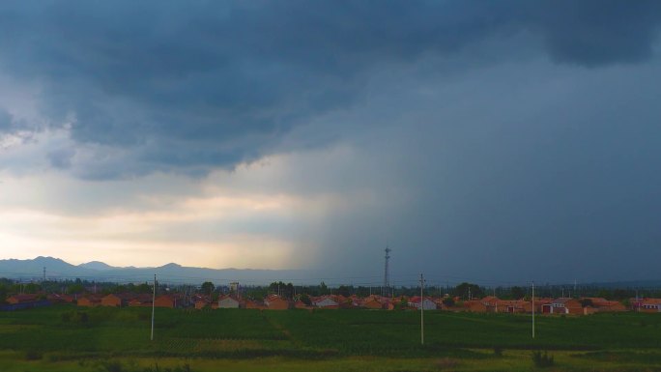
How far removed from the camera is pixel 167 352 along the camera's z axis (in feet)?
112

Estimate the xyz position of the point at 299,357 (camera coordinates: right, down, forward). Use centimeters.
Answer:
(-178, 969, 3319)

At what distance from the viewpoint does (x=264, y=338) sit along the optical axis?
4441 centimetres

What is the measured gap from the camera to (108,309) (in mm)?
75625

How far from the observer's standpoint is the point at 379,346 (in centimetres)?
3800

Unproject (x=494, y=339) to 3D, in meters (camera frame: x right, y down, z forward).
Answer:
(12.64, 11.86, 45.22)

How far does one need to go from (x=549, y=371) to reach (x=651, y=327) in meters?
40.0

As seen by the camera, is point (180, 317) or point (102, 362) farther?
point (180, 317)

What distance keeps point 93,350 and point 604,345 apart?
34.6 m

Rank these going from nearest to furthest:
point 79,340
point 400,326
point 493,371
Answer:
point 493,371 → point 79,340 → point 400,326

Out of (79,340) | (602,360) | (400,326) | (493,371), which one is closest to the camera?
(493,371)

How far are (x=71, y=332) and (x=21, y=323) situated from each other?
47.2 feet

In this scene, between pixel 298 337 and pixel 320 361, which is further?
pixel 298 337

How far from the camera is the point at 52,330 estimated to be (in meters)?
49.2

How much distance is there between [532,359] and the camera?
103 feet

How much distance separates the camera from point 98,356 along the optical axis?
32.4m

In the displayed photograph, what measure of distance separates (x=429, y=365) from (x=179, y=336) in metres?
21.7

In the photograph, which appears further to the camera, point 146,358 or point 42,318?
point 42,318

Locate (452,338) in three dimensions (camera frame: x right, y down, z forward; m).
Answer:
(9.39, 11.73, 45.00)

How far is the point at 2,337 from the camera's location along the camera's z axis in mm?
41625

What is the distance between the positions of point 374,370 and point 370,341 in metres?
13.6

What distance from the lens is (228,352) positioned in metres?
33.8

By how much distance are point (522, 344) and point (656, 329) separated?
935 inches
